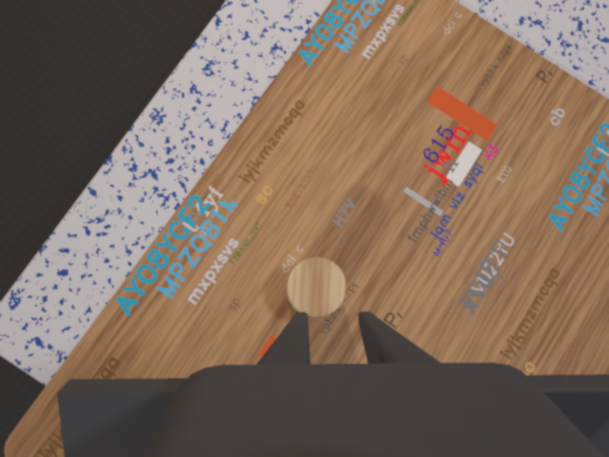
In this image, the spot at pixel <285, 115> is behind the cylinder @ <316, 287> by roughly six centimetres.
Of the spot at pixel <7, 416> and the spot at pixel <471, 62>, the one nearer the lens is the spot at pixel <471, 62>.
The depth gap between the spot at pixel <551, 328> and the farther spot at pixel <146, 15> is seventy-two centimetres.
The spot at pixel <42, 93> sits one hundred three centimetres from the camera.
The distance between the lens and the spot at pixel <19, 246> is ninety-eight centimetres.
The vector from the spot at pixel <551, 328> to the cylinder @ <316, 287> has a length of nineteen centimetres.
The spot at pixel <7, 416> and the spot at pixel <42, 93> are sixty-seven centimetres apart.
